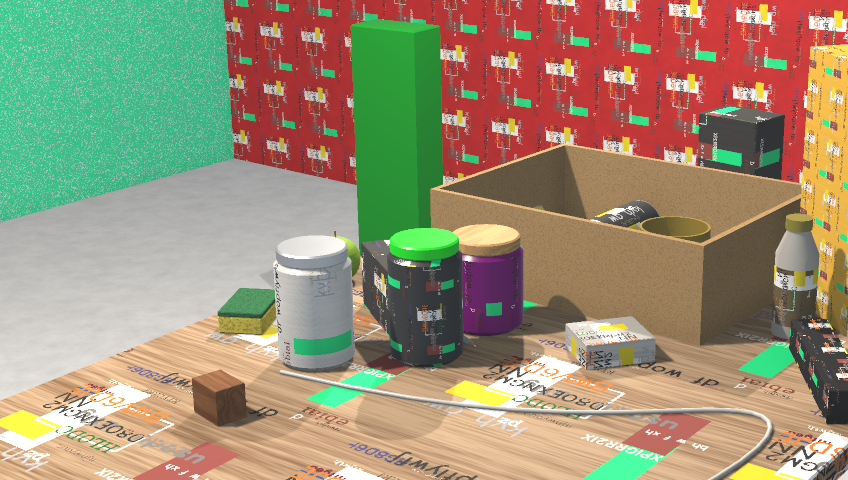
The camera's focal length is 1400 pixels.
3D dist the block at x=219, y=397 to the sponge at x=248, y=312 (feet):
0.8
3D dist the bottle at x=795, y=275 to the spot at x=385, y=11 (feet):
11.2
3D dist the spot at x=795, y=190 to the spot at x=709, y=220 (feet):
0.4
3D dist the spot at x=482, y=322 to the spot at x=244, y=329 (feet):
0.9
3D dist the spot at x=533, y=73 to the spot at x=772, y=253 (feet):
9.4
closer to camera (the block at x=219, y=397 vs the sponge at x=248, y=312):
block
